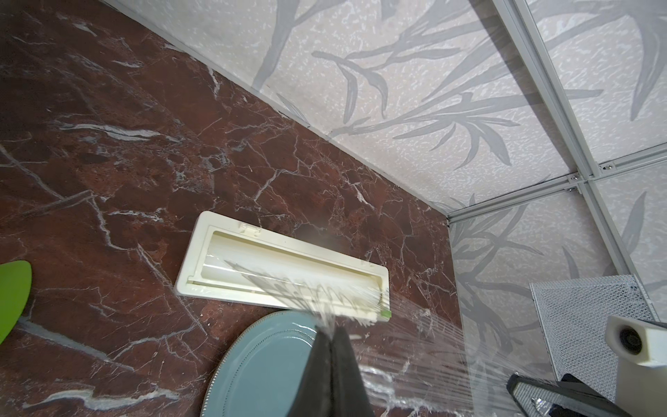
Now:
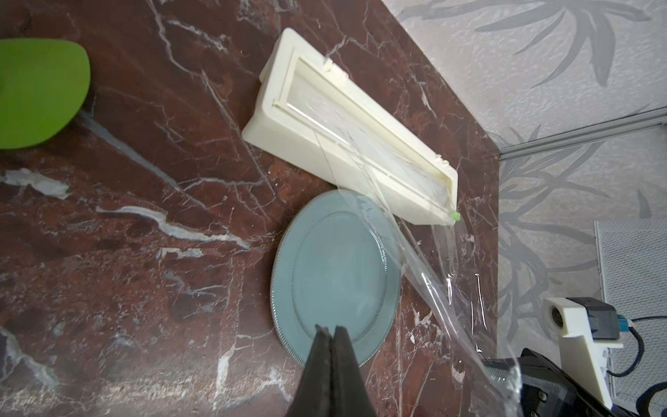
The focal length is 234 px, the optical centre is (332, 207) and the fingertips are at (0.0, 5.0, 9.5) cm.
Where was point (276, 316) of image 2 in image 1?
out of view
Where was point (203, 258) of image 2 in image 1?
out of view
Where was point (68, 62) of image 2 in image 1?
[12, 281]
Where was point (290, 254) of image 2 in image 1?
[220, 395]
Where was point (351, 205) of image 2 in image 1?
[285, 325]
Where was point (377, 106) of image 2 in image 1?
[295, 239]
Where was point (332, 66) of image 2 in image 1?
[246, 227]
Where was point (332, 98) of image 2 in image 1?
[250, 248]
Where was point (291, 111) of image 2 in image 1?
[205, 282]
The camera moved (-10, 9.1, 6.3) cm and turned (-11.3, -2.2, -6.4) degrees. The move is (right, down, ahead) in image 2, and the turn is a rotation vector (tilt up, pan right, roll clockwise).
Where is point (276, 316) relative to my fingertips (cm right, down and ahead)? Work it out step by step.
Match in image 1: out of view, so can't triangulate
Estimated depth ≈ 24.7 cm
Right of the camera ≈ -5.8 cm
Down from the camera ≈ 10.8 cm
From the fingertips = (right, down, depth) - fingertips = (-5.8, 10.8, 24.7) - (0.0, 5.0, 9.5) = (-5.8, 5.8, 15.2) cm
Would closing now pinch that exact spot? no
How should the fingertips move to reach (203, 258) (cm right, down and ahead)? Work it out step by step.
Match in image 1: out of view, so can't triangulate
Estimated depth ≈ 23.0 cm
Right of the camera ≈ -12.7 cm
Down from the camera ≈ 4.7 cm
From the fingertips = (right, down, depth) - fingertips = (-12.7, 4.7, 23.0) - (0.0, 5.0, 9.5) = (-12.7, -0.3, 13.5) cm
Would closing now pinch that exact spot? no
